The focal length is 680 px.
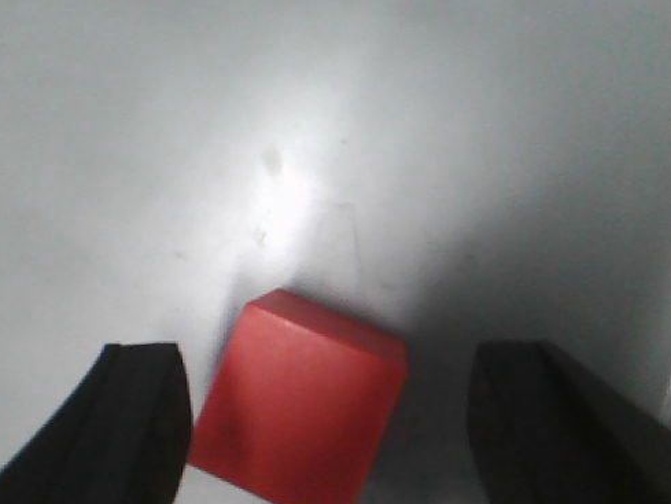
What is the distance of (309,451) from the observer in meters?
0.141

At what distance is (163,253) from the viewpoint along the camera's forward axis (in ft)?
0.605

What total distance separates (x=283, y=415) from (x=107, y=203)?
83mm

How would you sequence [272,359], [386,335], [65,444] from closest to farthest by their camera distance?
[65,444] → [272,359] → [386,335]

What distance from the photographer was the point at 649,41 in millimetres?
171

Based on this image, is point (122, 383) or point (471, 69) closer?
point (122, 383)

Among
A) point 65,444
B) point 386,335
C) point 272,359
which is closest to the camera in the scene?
point 65,444

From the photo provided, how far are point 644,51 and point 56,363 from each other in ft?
0.575

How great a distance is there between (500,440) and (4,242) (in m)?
0.151

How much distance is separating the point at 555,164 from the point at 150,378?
0.116 m

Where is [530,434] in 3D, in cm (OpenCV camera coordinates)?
(2.6, 2.4, 9.3)

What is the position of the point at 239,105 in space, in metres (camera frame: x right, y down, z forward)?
(-0.026, -0.040, 0.180)

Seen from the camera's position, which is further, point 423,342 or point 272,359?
point 423,342

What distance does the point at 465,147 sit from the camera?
0.573ft

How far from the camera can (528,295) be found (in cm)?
17.3

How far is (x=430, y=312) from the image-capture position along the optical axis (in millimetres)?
176

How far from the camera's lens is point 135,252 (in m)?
0.186

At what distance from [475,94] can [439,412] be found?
82mm

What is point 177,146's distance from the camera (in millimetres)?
183

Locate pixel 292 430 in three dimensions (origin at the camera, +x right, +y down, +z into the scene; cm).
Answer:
(-0.9, 3.6, 14.1)

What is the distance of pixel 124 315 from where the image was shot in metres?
0.187

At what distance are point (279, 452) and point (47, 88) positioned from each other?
120mm

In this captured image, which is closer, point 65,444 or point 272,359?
point 65,444
